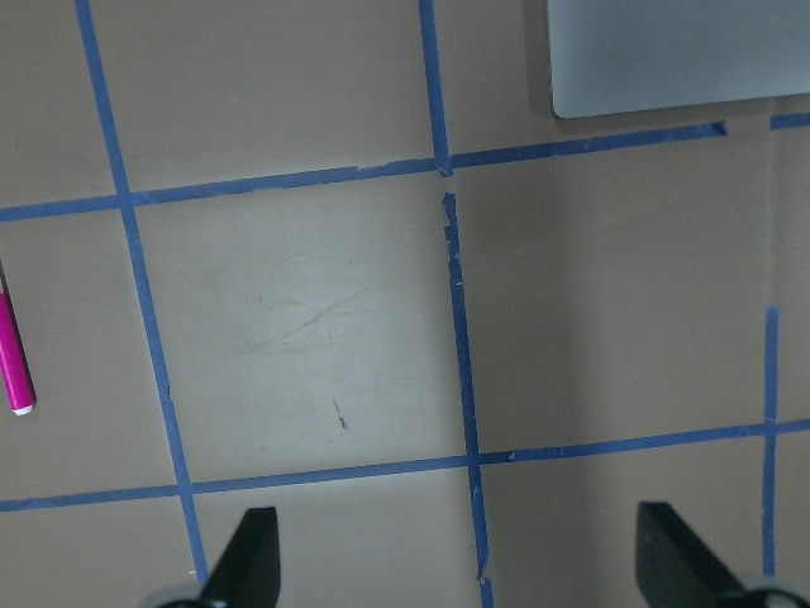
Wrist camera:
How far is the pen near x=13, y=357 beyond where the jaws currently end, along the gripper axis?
Around 296 millimetres.
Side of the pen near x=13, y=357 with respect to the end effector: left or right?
Left.
